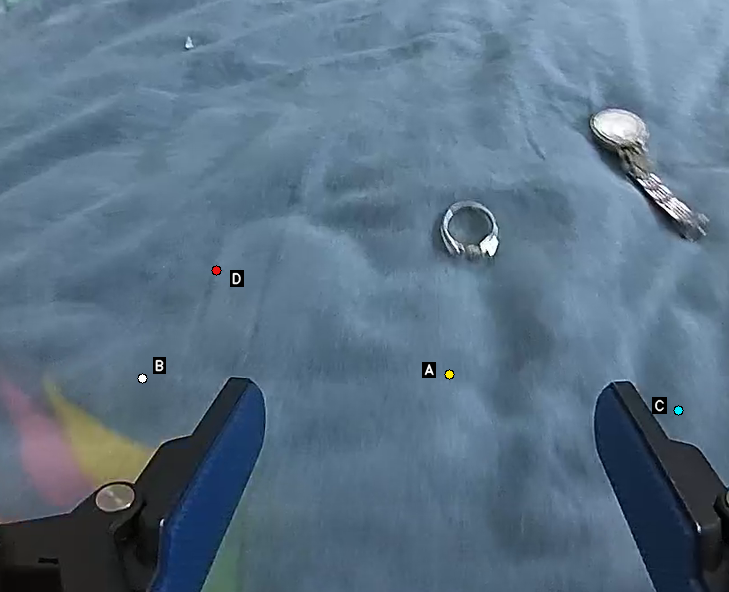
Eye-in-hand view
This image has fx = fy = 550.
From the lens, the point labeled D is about 183mm away.
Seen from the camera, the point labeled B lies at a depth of 165mm.
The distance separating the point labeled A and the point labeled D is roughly 85mm.
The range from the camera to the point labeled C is 151mm.
